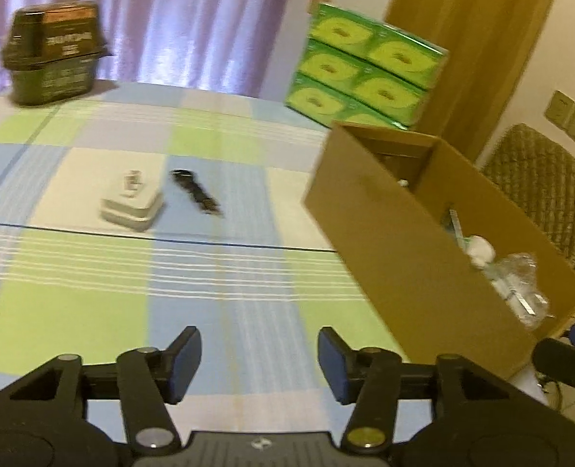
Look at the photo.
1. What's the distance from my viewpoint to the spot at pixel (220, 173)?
The spot at pixel (220, 173) sits about 49.5 cm away.
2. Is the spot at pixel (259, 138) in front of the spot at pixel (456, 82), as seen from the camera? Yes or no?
Yes
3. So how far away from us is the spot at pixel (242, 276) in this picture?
Roughly 36.6 cm.
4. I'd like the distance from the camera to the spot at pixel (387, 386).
Roughly 8.1 cm from the viewpoint.
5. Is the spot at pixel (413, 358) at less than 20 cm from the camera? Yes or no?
No
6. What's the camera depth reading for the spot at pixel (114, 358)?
25.2 cm.
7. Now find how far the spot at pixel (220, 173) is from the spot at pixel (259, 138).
Roughly 14.6 cm in a straight line.
